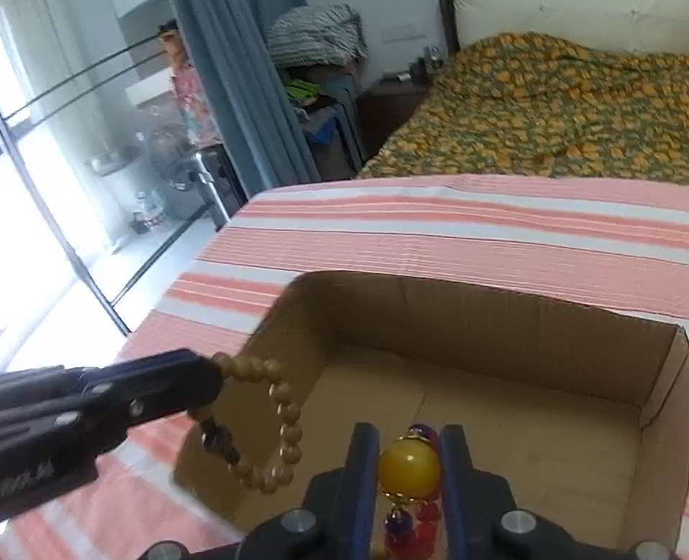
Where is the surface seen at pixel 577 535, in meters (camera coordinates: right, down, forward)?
(0.142, 0.159, 0.213)

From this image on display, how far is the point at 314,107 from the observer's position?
2124mm

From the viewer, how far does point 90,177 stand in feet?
8.695

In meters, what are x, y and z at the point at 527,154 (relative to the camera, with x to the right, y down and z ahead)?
(0.551, -0.401, 1.242)

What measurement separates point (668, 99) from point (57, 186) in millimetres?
3392

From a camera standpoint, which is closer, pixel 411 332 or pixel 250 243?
pixel 411 332

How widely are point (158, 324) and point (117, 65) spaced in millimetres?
2724

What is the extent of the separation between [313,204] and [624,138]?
1.119m

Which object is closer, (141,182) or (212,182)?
(212,182)

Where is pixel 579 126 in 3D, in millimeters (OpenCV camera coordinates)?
(790, -555, 1305)

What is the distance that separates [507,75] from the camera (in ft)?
5.362

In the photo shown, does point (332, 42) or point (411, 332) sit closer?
point (411, 332)

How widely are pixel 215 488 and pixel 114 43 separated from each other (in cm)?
302.0

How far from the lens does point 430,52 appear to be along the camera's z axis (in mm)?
2161

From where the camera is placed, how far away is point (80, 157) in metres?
2.560

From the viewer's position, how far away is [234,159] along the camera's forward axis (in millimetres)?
1777

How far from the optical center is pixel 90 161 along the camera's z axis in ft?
8.592

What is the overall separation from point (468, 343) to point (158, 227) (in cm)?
294.5

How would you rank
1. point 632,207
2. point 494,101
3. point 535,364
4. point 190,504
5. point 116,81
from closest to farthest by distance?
point 535,364
point 190,504
point 632,207
point 494,101
point 116,81

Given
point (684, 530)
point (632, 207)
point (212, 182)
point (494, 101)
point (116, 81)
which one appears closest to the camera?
point (684, 530)

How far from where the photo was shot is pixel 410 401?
33.7 cm

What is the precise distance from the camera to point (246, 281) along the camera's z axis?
21.85 inches

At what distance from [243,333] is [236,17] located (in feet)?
5.331
